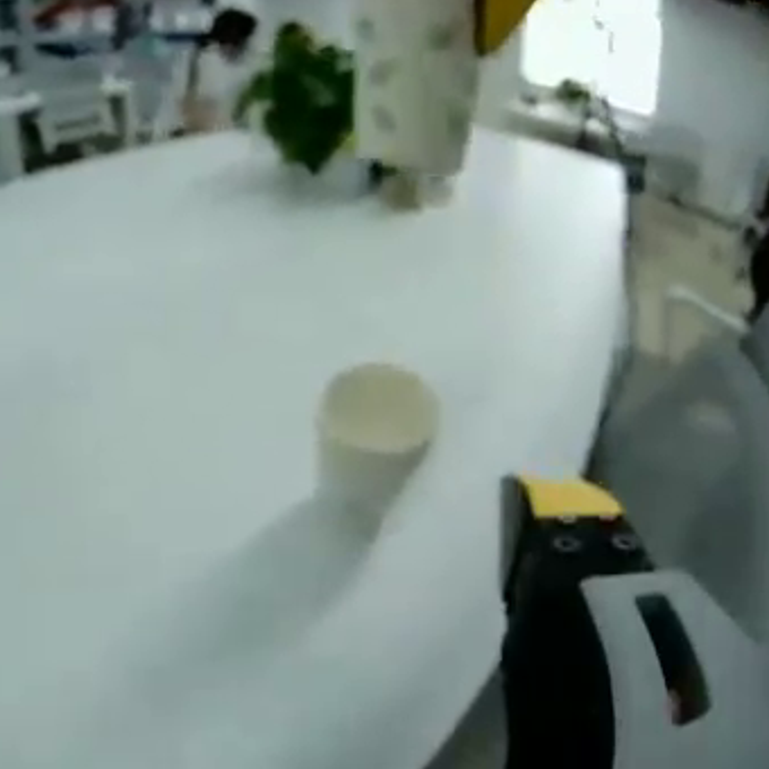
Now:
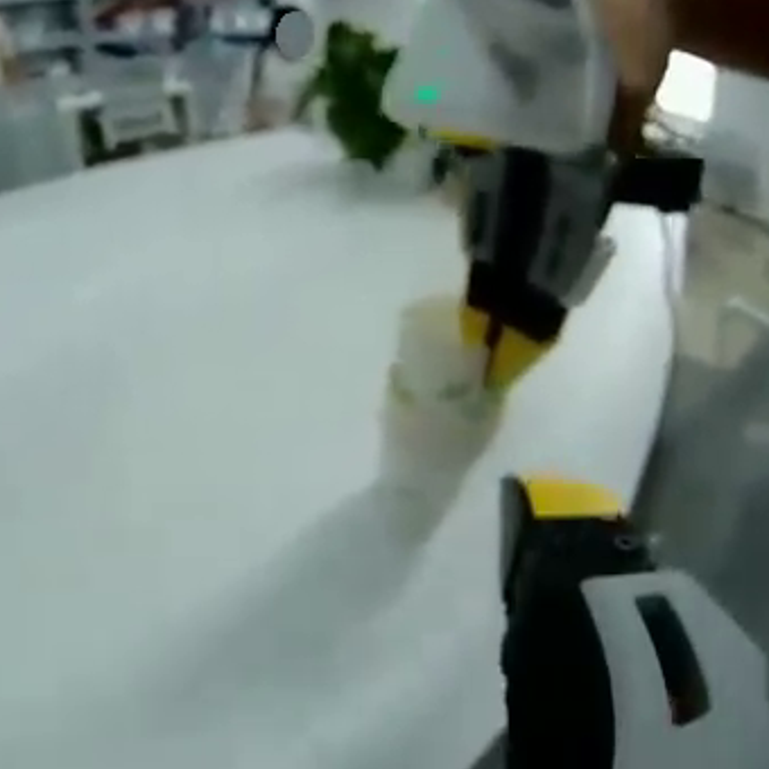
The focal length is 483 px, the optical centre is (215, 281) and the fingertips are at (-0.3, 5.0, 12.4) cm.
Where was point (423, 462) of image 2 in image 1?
[375, 459]
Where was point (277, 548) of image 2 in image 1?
[238, 547]
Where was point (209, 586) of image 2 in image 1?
[175, 587]
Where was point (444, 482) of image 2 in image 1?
[397, 476]
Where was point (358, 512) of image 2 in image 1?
[318, 507]
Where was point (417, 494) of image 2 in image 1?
[371, 488]
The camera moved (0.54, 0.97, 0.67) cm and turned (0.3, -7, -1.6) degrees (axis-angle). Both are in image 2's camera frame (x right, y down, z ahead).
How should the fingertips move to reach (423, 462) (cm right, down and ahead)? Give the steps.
Same point in image 1: (375, 459)
Lens distortion: too large to triangulate
Estimated depth ≈ 24.2 cm
Right of the camera ≈ 11.8 cm
Down from the camera ≈ 10.2 cm
Offset = (right, down, depth) - fingertips = (11.8, 10.2, 24.2) - (-0.3, 5.0, 12.4) = (12.1, 5.2, 11.8) cm
Between the fingers? no
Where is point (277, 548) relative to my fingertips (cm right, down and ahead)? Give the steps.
Same point in image 1: (238, 547)
Lens distortion: too large to triangulate
Estimated depth ≈ 26.9 cm
Right of the camera ≈ 3.9 cm
Down from the camera ≈ 16.8 cm
Offset = (right, down, depth) - fingertips = (3.9, 16.8, 26.9) - (-0.3, 5.0, 12.4) = (4.2, 11.8, 14.5) cm
Between the fingers? no
